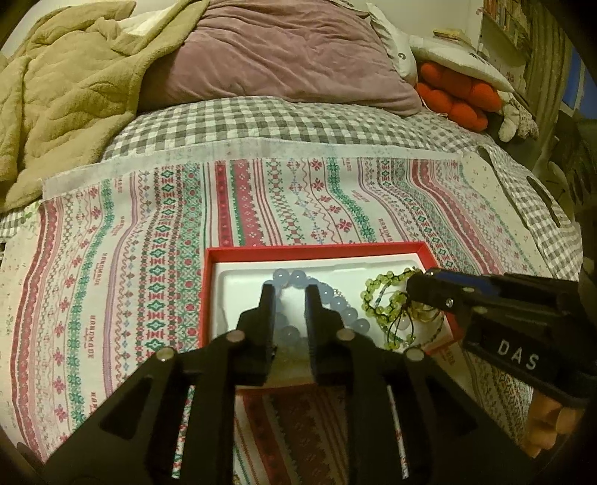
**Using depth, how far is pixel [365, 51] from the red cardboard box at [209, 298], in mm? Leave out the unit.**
763

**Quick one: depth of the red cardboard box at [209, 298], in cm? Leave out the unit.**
13.3

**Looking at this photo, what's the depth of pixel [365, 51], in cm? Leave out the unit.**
50.5

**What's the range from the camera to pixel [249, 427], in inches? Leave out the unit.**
4.5

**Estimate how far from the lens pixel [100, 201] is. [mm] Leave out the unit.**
226

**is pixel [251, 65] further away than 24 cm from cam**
Yes.

